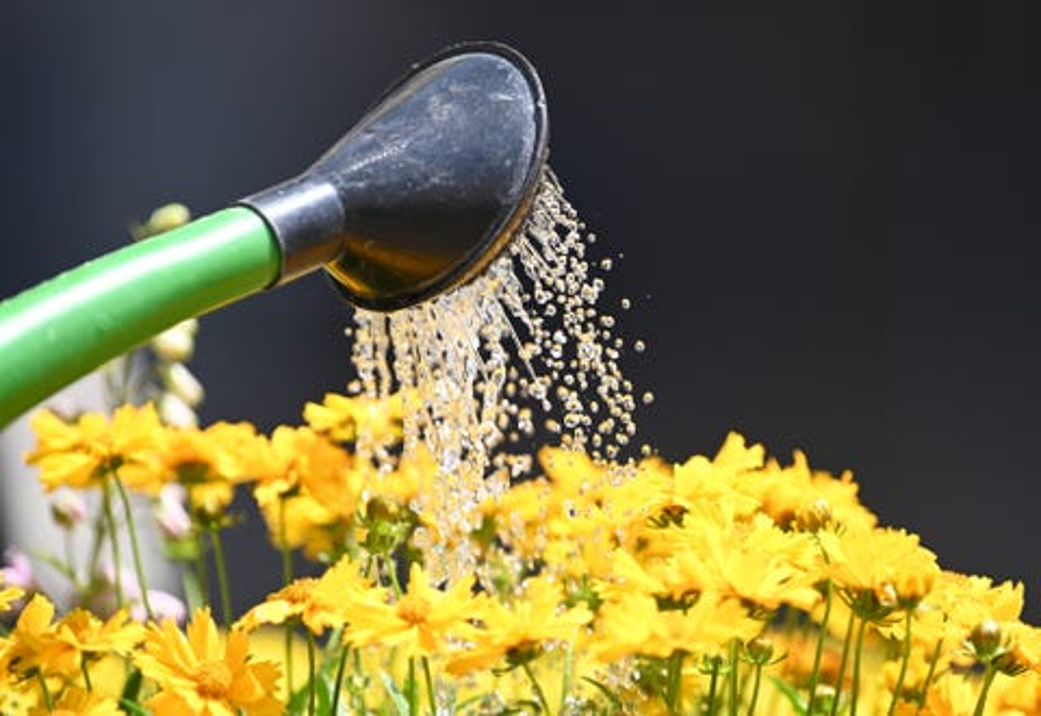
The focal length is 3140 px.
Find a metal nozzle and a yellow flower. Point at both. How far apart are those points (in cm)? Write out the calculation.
Metal nozzle: pixel (419, 181), depth ~ 99.7 cm
Yellow flower: pixel (669, 628), depth ~ 93.5 cm
Gap across the image ~ 15.6 cm
Depth gap = 99.7 - 93.5 = 6.2 cm
Straight-line distance = sqrt(gap across the image**2 + depth gap**2) = sqrt(15.6**2 + 6.2**2) = 16.8 cm
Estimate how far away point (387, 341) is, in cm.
111.9
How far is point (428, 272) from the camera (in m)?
1.020
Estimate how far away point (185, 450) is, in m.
1.185
